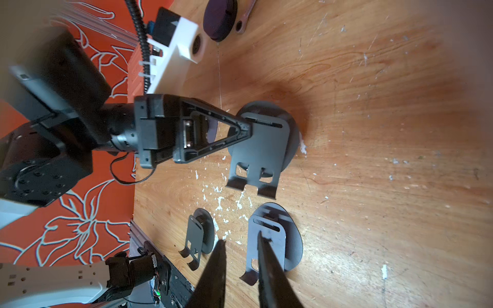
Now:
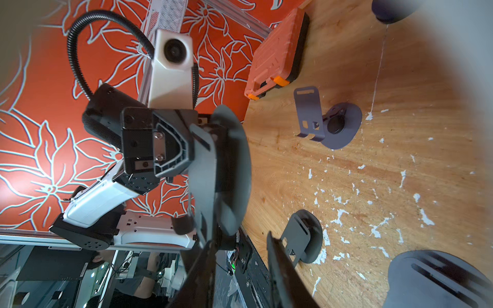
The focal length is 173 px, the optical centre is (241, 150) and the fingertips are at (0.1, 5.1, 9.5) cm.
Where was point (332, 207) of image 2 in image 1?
[214, 197]
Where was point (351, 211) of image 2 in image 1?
[225, 195]
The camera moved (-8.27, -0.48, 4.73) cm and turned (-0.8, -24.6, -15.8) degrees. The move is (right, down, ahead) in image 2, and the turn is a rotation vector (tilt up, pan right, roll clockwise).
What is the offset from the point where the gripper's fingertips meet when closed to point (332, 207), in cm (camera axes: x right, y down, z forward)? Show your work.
In image 1: (214, 197)
Lens distortion: small
With the camera's turn undone = (214, 197) rotated by (0.8, 24.6, 15.8) degrees = (277, 196)
Parallax in x = 277 - 332 = -55 px
Pixels from centre = 277 - 241 = 36 px
Depth = (focal length * move right - pixels from centre * move ahead) / parallax = (173 * (-8.27) - 36 * 4.73) / (-55) = (-1430.71 - 170.28) / (-55) = -1600.99 / (-55) = 29.1 cm
Right of the camera: about 15.3 cm
Down from the camera: about 9.0 cm
From the fingertips = (right, down, depth) - fingertips = (15.3, 9.0, 29.1) - (0.1, 5.1, 9.5) = (15.2, 3.9, 19.6) cm
Between the fingers? no
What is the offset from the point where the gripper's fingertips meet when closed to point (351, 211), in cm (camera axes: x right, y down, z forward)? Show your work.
In image 1: (225, 195)
Lens distortion: small
With the camera's turn undone = (225, 195) rotated by (0.8, 24.6, 15.8) degrees = (288, 198)
Parallax in x = 288 - 351 = -63 px
Pixels from centre = 288 - 241 = 47 px
Depth = (focal length * move right - pixels from centre * move ahead) / parallax = (173 * (-8.27) - 47 * 4.73) / (-63) = (-1430.71 - 222.31) / (-63) = -1653.02 / (-63) = 26.2 cm
Right of the camera: about 16.7 cm
Down from the camera: about 8.6 cm
From the fingertips = (right, down, depth) - fingertips = (16.7, 8.6, 26.2) - (0.1, 5.1, 9.5) = (16.6, 3.5, 16.7) cm
Between the fingers? no
